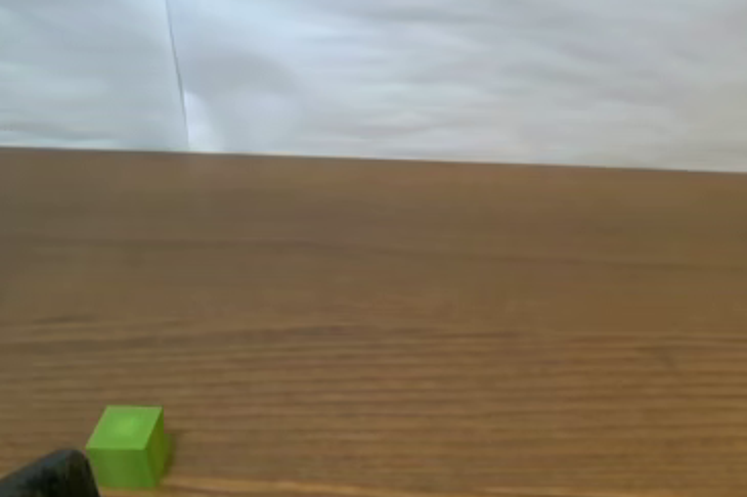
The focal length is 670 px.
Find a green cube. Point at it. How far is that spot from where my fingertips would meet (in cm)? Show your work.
Where the fingertips would meet: pixel (424, 491), depth: about 9.9 cm
Green cube: pixel (127, 448), depth: about 29.4 cm
Ahead = object depth - fingertip depth = 29.4 - 9.9 = 19.5 cm
Right of the fingertips: about -13.0 cm
Down from the fingertips: about 4.2 cm
Total distance = sqrt(ahead^2 + right^2 + down^2) = sqrt(19.5^2 + (-13.0)^2 + 4.2^2) = 23.8 cm
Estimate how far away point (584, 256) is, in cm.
49.3
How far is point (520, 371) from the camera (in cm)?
38.3
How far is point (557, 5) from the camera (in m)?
0.55
